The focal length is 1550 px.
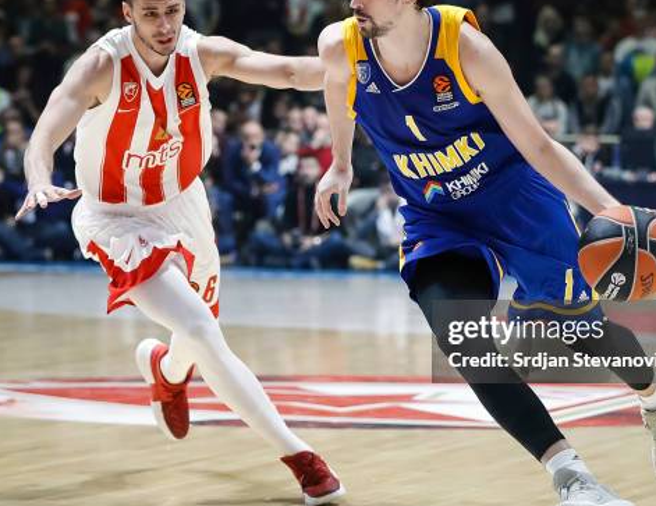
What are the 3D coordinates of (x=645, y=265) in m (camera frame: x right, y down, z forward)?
(0.90, 0.04, 4.36)

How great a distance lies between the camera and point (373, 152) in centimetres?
1405

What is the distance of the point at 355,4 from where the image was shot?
4630 mm

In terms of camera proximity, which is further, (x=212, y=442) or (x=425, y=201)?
(x=212, y=442)

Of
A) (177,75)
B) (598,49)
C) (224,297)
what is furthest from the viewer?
(598,49)

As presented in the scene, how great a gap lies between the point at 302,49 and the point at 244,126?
7.47 feet

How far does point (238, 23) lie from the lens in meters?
16.8

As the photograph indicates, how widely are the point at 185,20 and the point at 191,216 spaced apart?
11.2 meters

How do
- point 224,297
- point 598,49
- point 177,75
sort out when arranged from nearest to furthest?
point 177,75 < point 224,297 < point 598,49

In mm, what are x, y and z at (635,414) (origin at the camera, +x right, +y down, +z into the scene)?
(1291, 678, 6492)

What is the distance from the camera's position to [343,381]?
296 inches

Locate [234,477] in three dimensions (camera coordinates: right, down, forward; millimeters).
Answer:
(-322, 773, 5365)

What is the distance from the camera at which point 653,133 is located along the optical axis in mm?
13323

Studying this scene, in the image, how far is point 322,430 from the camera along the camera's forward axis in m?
6.23

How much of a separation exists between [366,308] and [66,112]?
234 inches

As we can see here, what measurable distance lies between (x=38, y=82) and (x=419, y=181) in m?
12.0

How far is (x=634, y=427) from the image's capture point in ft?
20.4

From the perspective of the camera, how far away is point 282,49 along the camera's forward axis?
53.4ft

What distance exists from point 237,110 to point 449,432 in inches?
385

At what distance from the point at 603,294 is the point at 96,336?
540 centimetres

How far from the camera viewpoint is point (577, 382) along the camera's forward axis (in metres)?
7.34

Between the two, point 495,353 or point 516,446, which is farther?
point 516,446

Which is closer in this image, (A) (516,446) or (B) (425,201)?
(B) (425,201)
